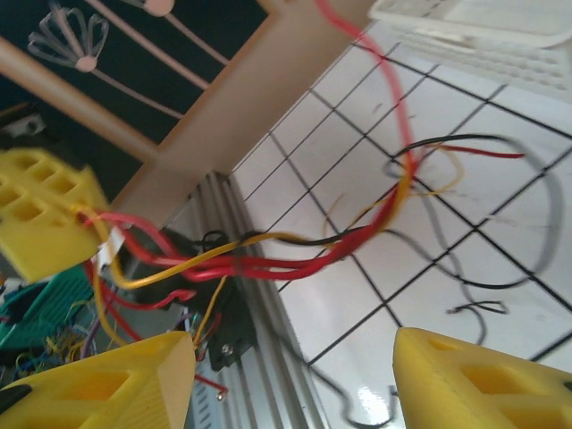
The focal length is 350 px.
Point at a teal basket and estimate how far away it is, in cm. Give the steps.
Position in the image: (48, 313)
Edge pixels: (35, 300), (57, 327)
Size in pixels = sqrt((57 - 35)^2 + (327 - 300)^2) = 35 px
Real size ≈ 7.6 cm
Depth = focal length * real size / size in pixels = 350 * 7.6 / 35 = 76.0 cm
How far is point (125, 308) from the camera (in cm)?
66.7
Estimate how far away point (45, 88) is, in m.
0.56
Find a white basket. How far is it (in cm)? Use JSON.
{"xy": [515, 42], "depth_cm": 25.4}
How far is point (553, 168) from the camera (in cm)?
27.4
